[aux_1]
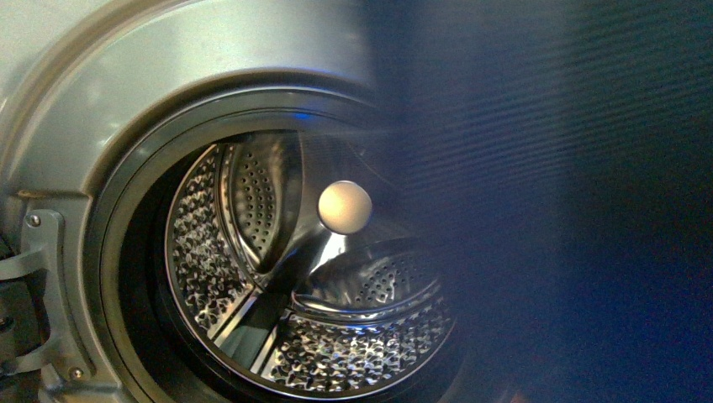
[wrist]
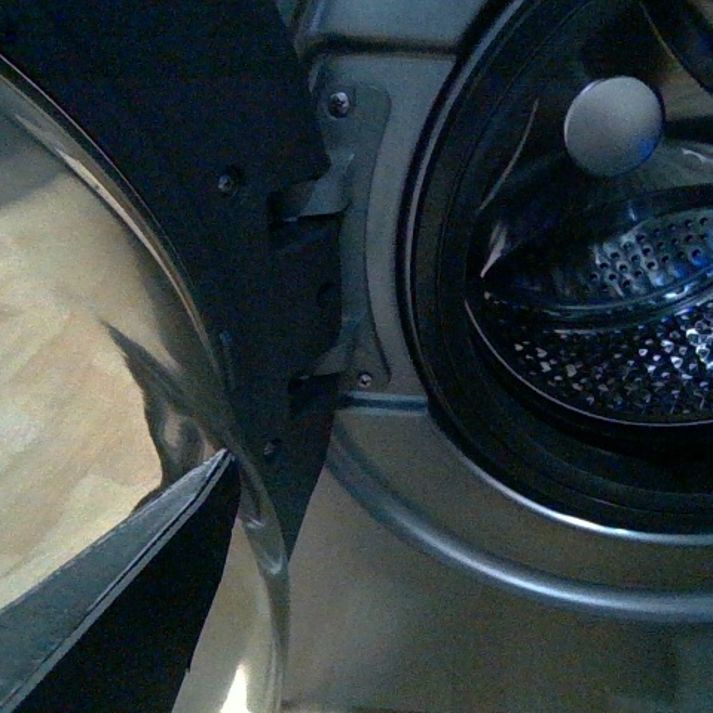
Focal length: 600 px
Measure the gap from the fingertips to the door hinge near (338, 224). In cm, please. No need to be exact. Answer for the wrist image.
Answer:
roughly 21 cm
